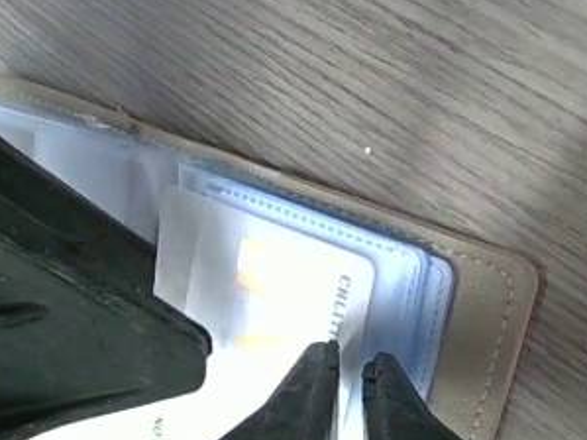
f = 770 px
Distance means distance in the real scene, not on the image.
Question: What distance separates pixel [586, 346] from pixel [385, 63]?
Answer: It's about 63 millimeters.

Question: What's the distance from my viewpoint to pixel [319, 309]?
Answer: Roughly 158 millimeters from the viewpoint.

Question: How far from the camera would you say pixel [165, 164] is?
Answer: It's roughly 180 millimeters from the lens.

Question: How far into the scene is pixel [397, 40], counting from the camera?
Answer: Approximately 142 millimeters.

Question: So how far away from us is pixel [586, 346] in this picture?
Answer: The camera is 129 millimeters from pixel [586, 346].

